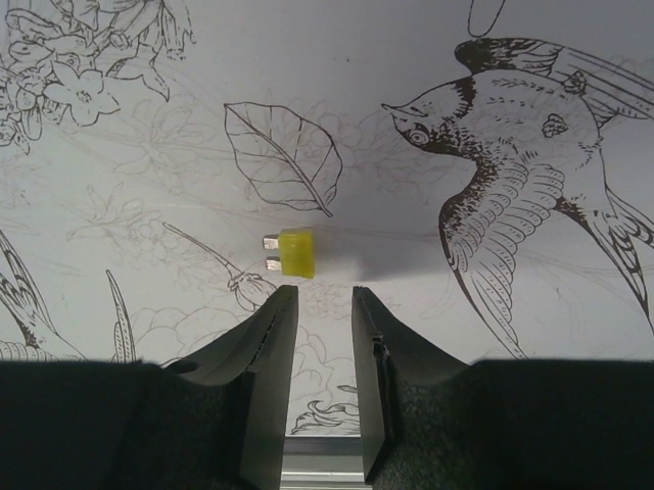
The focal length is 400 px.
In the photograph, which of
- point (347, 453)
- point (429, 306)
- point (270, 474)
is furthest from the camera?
point (347, 453)

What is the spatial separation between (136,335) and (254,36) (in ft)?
0.456

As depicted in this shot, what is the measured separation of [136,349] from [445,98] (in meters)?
0.170

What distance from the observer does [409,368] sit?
7.6 centimetres

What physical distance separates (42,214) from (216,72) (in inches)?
3.56

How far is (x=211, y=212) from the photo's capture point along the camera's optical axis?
14.8 centimetres

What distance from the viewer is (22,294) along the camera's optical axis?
0.173 meters

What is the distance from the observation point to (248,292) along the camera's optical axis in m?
0.166

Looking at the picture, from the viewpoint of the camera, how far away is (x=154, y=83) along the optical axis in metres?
0.124

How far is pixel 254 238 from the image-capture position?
152 mm

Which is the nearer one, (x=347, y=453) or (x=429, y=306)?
(x=429, y=306)

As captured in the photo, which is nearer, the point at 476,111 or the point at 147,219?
the point at 476,111

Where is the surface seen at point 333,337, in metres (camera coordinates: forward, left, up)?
(0.177, -0.002, -0.040)

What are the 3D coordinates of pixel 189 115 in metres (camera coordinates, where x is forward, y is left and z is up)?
(0.129, 0.045, 0.043)

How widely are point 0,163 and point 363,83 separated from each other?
0.131 m

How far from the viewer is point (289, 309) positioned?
0.392 feet

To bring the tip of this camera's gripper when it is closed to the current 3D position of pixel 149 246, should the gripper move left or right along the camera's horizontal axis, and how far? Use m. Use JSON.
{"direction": "left", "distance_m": 0.065}

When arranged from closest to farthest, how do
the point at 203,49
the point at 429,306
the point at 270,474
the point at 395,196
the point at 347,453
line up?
the point at 270,474 → the point at 203,49 → the point at 395,196 → the point at 429,306 → the point at 347,453

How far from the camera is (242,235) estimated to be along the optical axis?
15.2 cm

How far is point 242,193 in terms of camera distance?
5.62 inches

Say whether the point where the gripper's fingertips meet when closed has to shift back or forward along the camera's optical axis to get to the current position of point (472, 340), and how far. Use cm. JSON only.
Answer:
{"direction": "forward", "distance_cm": 2.6}

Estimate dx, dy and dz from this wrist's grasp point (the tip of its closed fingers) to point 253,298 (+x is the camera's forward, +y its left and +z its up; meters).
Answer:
(0.019, 0.026, -0.003)

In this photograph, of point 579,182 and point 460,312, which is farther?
point 460,312

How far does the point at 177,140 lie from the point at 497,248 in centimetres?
12.0

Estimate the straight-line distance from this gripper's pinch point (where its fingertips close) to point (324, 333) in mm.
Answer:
34

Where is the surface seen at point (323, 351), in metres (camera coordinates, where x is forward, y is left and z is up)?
(0.182, 0.003, -0.047)

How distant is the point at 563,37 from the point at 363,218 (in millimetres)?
80
